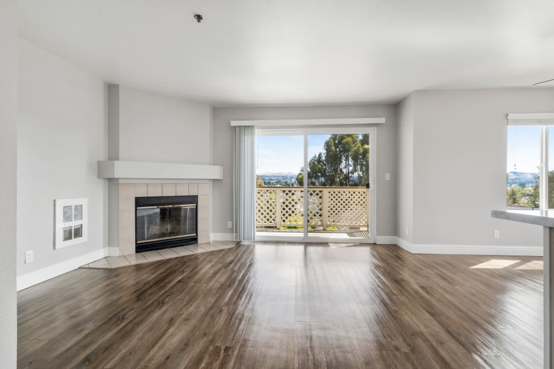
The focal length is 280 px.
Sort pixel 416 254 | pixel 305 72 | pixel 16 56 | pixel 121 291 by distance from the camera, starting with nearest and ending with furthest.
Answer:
pixel 16 56
pixel 121 291
pixel 305 72
pixel 416 254

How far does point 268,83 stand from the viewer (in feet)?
12.7

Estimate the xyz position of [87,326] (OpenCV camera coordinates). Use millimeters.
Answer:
(-1348, 1011, 2020)

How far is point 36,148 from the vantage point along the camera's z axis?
288 cm

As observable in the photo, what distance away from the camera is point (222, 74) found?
3.57m

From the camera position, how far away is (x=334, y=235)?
16.7 feet

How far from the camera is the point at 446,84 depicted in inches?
155

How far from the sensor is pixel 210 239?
4992 mm

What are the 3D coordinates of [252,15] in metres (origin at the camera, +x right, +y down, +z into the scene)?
(-0.20, -1.37, 2.30)

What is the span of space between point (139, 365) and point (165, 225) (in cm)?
314

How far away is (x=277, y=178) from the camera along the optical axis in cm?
526

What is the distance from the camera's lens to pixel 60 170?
3164 millimetres

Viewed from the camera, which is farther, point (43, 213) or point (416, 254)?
point (416, 254)

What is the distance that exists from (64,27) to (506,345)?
13.7 feet

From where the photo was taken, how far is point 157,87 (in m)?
4.07

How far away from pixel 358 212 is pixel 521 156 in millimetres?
2465

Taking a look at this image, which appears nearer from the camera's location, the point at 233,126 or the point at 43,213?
the point at 43,213

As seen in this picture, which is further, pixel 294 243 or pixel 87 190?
pixel 294 243

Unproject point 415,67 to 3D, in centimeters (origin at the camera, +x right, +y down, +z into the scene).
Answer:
(164, -138, 334)

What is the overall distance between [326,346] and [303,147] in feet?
12.1

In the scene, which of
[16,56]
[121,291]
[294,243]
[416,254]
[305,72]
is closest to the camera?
[16,56]

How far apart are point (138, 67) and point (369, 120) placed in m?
3.53

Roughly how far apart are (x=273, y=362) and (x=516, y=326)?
5.85ft
